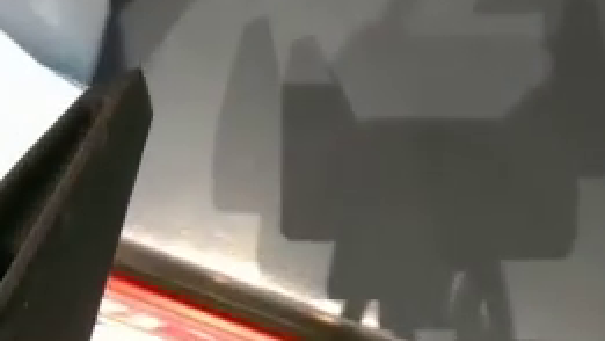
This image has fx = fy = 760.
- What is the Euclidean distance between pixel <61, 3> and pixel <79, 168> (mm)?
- 95 millimetres
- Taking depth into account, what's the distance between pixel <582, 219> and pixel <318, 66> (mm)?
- 82 millimetres
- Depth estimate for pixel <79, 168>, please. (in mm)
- 100 millimetres
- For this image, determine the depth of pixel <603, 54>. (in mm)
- 199 millimetres
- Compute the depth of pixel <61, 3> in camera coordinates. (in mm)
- 183 millimetres
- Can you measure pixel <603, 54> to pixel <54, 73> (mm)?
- 140 millimetres
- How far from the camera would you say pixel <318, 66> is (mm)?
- 206 millimetres
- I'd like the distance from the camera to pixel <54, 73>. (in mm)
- 180 millimetres
